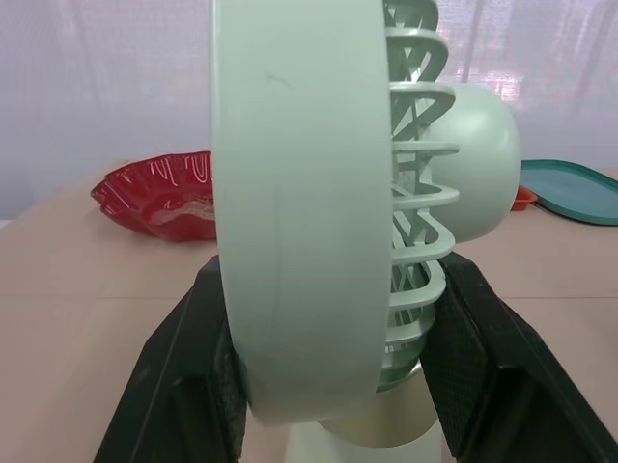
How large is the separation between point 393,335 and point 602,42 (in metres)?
1.000

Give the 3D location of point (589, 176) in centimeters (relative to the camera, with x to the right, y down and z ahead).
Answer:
(47.9, -9.6, 64.3)

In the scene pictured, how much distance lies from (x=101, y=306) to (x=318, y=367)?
12.16 inches

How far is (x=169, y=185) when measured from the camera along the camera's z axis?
1.795 ft

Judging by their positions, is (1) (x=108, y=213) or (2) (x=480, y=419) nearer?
(2) (x=480, y=419)

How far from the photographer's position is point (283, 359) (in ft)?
0.203

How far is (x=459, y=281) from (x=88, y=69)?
89.1 centimetres

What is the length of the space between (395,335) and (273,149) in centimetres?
3.9

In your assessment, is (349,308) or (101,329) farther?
(101,329)

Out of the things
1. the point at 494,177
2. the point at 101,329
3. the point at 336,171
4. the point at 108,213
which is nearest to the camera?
the point at 336,171

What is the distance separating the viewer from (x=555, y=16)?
2.455 ft

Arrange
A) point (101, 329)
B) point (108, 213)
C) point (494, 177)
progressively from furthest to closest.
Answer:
point (108, 213) > point (101, 329) > point (494, 177)

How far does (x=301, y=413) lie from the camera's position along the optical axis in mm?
70

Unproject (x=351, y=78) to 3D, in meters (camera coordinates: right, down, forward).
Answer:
(0.006, -0.023, 0.058)

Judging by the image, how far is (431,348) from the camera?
0.076 meters

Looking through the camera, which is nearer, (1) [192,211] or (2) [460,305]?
(2) [460,305]

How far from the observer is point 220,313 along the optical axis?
0.065 metres

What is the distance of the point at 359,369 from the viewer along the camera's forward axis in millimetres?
64

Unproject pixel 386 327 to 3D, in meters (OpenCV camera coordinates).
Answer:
(0.012, 0.015, 0.061)

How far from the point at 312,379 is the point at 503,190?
0.072 metres

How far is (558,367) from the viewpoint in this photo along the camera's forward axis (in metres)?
0.060

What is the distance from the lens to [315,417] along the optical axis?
0.072 meters

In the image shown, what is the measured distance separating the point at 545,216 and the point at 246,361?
1.785 feet
